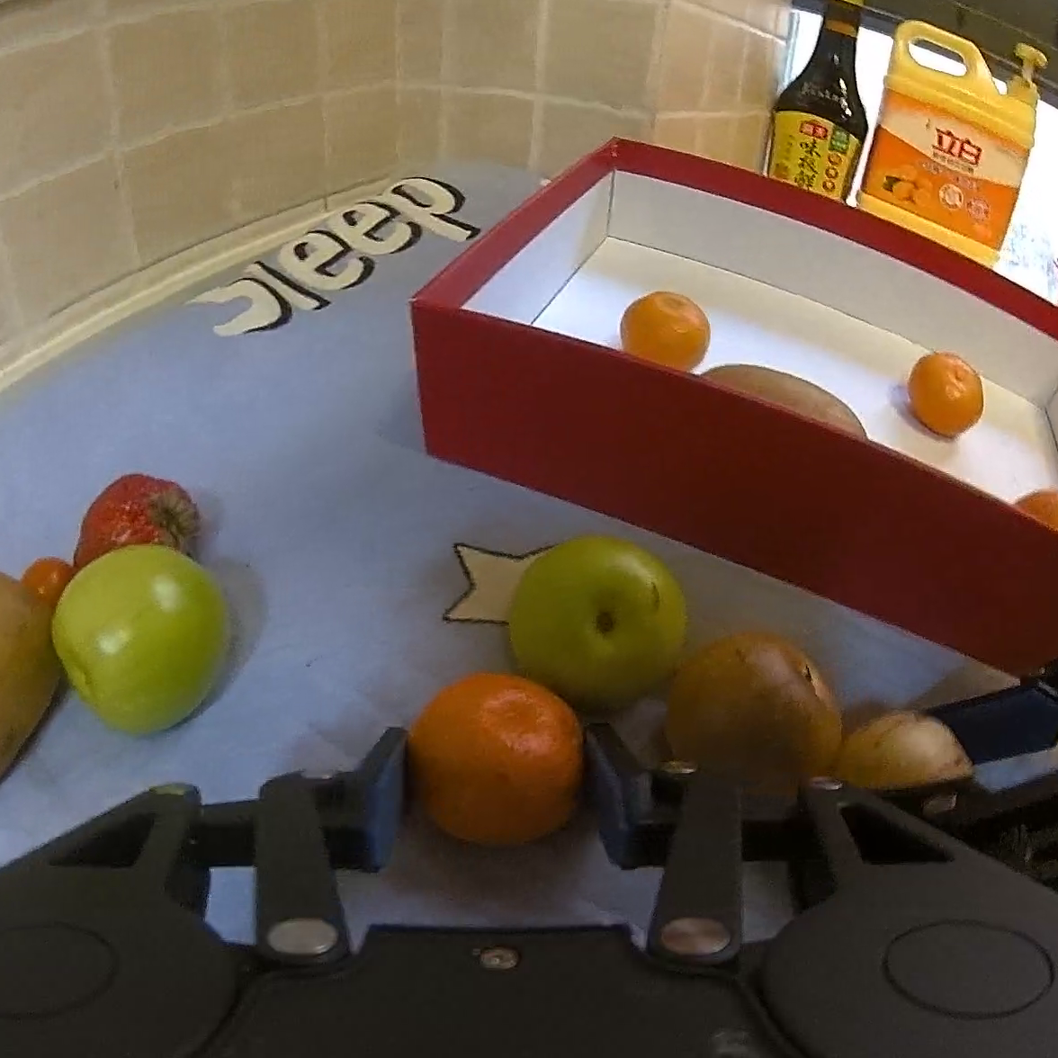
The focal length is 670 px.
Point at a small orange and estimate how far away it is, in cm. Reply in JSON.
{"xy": [497, 755], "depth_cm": 12.3}
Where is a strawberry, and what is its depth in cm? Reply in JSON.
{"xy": [136, 516], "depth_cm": 17.6}
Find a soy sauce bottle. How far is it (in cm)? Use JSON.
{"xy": [820, 101], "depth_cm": 40.4}
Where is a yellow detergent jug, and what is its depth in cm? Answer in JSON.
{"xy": [945, 146], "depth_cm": 36.5}
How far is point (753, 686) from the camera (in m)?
0.142
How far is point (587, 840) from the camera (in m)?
0.148
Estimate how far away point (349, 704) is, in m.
0.168
